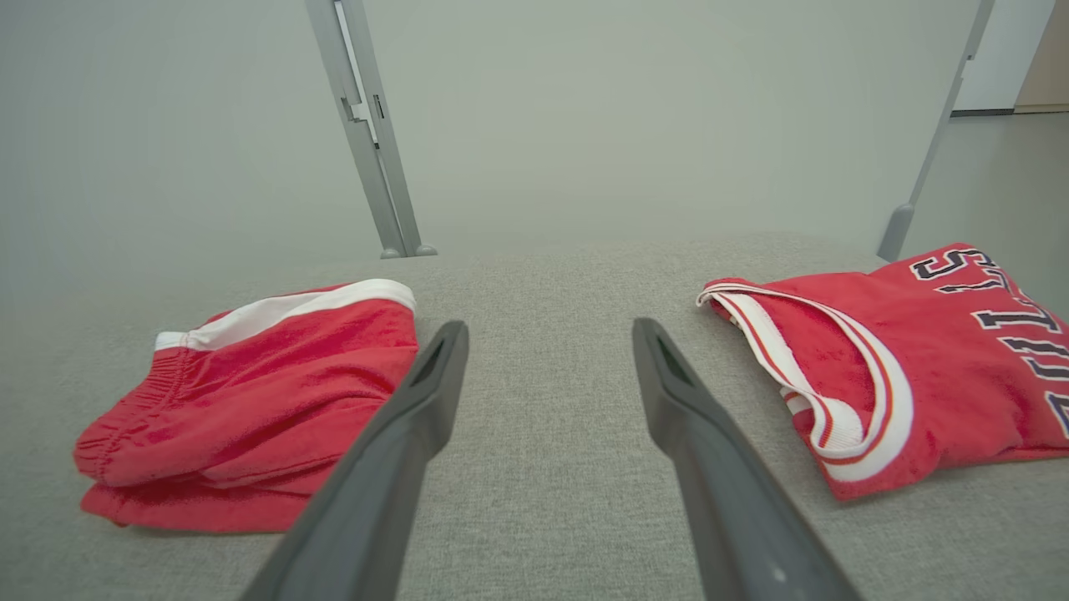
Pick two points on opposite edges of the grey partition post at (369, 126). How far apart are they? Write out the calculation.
Actual size ≈ 7.6 cm
Edges: (346, 134), (389, 121)
Apparent size = sqrt((389 - 346)^2 + (134 - 121)^2) = 45 px
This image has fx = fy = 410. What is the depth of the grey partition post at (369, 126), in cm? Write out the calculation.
Depth = focal length * actual size / apparent size = 410 * 7.6 / 45 = 69.2 cm
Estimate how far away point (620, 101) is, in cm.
66.0
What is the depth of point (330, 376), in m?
0.212
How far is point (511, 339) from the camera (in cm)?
29.5
